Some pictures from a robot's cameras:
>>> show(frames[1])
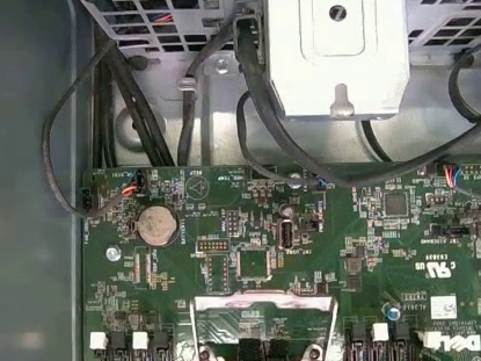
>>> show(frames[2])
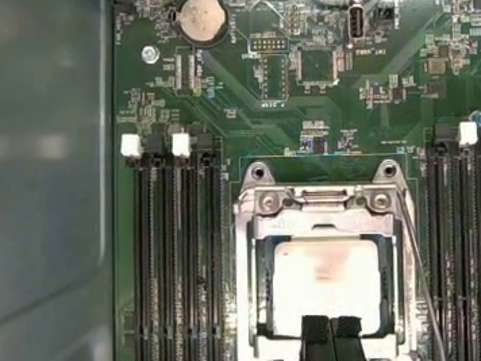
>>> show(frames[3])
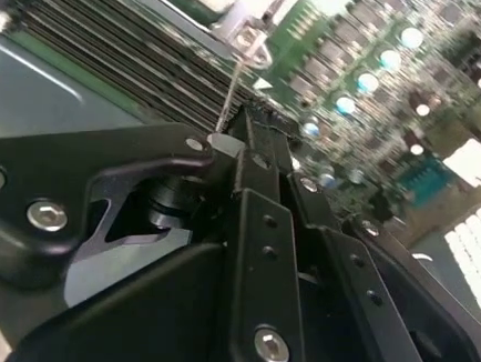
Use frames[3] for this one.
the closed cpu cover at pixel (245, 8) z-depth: 184 millimeters.
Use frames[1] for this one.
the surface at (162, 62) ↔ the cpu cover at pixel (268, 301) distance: 144 millimeters.
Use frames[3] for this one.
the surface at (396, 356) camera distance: 73 millimeters.
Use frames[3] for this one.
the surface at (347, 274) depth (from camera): 88 millimeters.
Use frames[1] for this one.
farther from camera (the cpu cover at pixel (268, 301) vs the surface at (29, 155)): The cpu cover at pixel (268, 301).
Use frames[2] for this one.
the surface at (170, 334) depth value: 236 millimeters.
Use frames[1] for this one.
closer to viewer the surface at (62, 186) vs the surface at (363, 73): The surface at (363, 73).
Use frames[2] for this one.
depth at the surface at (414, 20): 220 millimeters.
